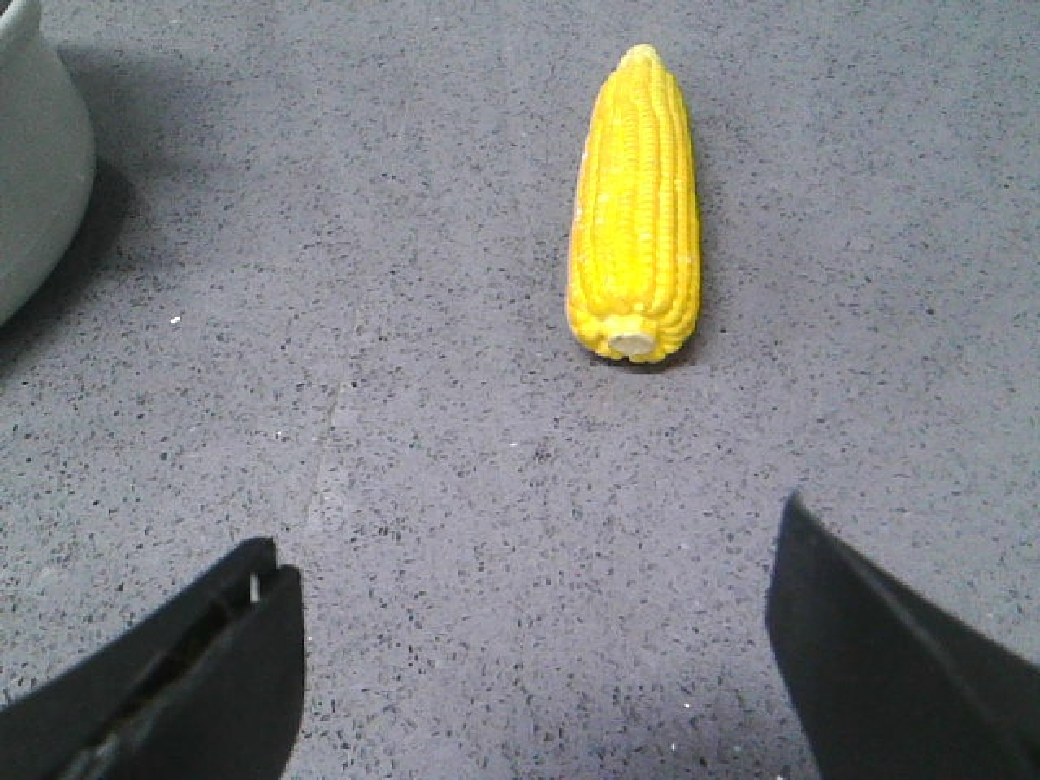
Across, is the corn bigger than 0.1 metres? Yes or no?
no

